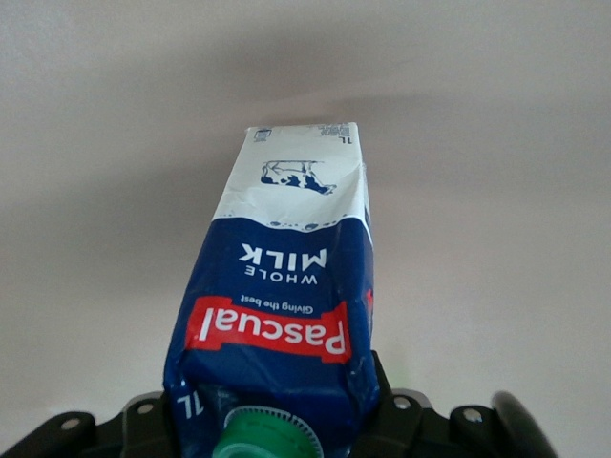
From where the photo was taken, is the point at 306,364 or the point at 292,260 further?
the point at 292,260

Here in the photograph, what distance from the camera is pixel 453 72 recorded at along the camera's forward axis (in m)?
0.281

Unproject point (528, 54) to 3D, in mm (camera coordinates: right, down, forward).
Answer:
(163, -130, 270)

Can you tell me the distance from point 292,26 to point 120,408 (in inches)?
24.33

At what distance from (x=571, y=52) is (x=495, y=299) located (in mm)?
246

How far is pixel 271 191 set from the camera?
0.585 feet

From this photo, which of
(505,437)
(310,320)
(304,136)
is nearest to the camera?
(505,437)

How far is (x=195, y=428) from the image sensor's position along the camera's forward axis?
0.354 ft

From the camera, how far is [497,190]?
332 mm

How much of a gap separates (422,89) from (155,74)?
0.216m

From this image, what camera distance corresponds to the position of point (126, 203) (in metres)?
0.372

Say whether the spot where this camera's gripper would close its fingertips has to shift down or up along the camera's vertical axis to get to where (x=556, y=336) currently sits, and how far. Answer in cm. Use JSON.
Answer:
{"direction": "down", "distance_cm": 6.4}

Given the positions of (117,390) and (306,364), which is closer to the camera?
(306,364)

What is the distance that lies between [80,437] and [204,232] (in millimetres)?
294

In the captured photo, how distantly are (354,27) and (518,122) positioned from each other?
0.153m

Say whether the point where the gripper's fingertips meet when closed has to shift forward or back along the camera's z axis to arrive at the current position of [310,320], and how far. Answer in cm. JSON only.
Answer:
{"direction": "back", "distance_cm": 4.3}

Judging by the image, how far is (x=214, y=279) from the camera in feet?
0.439

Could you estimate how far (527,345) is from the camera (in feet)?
1.446

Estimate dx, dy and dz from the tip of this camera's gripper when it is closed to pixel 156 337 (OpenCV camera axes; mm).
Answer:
(-189, 81, 321)

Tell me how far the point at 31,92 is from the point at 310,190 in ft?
0.966

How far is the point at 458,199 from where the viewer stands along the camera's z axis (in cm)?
34.0

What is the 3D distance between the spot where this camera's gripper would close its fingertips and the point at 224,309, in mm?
55

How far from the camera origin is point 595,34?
261mm

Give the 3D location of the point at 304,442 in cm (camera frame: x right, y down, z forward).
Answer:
(-0.1, 5.9, 10.3)

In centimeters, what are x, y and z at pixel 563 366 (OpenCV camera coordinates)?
(31.9, 17.0, 45.6)

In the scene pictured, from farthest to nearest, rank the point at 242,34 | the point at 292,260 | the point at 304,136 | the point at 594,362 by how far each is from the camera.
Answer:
1. the point at 594,362
2. the point at 242,34
3. the point at 304,136
4. the point at 292,260
